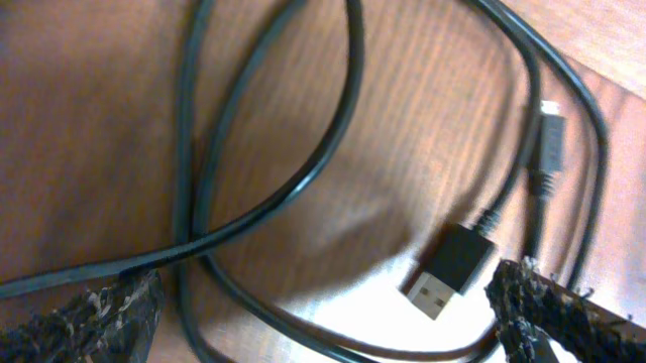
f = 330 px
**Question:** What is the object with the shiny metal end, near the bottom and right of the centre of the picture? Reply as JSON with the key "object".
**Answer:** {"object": "USB plug"}

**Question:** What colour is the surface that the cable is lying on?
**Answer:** Brown

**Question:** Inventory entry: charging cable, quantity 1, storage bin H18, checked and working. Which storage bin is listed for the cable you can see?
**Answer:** The cable is listed in storage bin H18.

**Question:** Is the flat USB plug at pixel (x=453, y=267) less than 2 cm away from the gripper tips or not?
**Answer:** No

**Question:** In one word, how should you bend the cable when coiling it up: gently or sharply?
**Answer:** Gently

